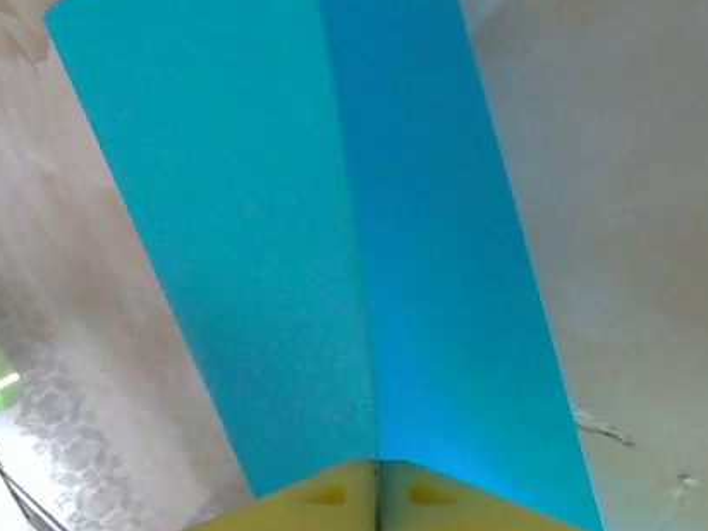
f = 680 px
Q1. The teal-blue paper sheet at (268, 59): left or right of the hand?
A1. Left

Q2. Is the teal-blue paper sheet still farther away than 1 cm along the line the tool tip is pointing? True or false?
A2. True

Q3. If I want the jaws centered on the teal-blue paper sheet vertically in the wrist view, how far up or down do I go (cm)?
A3. Up by 6 cm

